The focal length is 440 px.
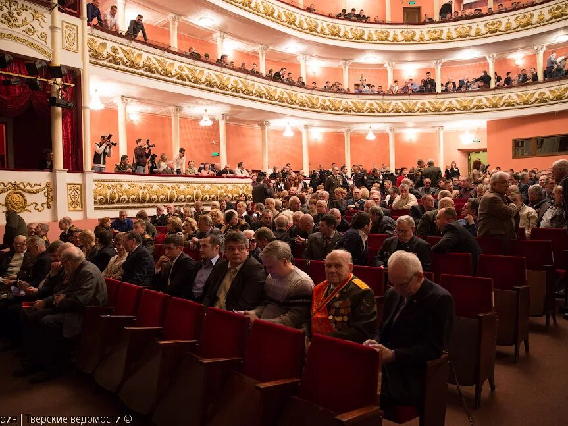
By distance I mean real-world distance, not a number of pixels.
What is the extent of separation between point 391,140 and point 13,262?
16348 millimetres

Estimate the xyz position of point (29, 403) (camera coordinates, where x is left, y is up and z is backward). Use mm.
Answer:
(1812, -1361, -3109)

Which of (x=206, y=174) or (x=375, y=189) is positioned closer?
(x=375, y=189)

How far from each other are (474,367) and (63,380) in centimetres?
311

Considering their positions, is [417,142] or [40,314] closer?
[40,314]

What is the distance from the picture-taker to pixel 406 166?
20224 mm

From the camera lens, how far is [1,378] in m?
3.60

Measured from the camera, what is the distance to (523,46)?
56.8ft

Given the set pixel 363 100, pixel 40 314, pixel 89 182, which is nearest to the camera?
pixel 40 314

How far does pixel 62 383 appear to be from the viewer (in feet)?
11.4

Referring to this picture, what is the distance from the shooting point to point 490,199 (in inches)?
178

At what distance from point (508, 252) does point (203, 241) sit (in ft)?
10.2

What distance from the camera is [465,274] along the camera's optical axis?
3.91 m

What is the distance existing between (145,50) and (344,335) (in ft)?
33.7

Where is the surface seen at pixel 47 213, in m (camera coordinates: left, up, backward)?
(4.41, 0.00, -8.14)

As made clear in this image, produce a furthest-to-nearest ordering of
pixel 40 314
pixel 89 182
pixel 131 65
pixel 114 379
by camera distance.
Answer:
pixel 131 65 > pixel 89 182 > pixel 40 314 > pixel 114 379

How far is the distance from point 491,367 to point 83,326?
316 centimetres

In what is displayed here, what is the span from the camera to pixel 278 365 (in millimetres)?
2363

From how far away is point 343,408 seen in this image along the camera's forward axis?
206cm

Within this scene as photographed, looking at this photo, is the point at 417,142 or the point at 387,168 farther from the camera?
the point at 417,142

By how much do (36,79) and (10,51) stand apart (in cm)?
64

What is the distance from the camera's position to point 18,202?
25.2ft

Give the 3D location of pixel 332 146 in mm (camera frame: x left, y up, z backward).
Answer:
(-2158, 2955, -19755)
